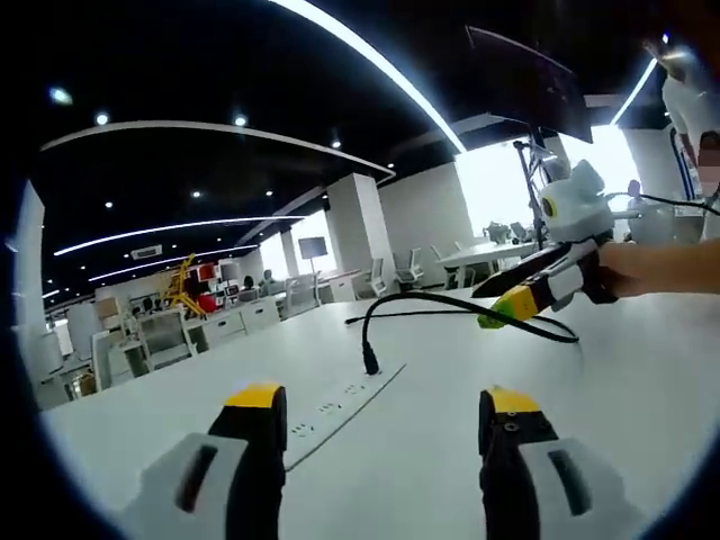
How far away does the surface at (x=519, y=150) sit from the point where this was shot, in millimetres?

1215 mm.

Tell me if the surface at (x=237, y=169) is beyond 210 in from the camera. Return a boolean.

False

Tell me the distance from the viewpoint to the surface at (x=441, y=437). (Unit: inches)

6.1 in.

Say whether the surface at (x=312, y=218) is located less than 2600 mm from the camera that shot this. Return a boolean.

False

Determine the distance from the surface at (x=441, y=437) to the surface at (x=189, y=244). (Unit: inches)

281.0 in.

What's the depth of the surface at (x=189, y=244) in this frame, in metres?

4.944 m.

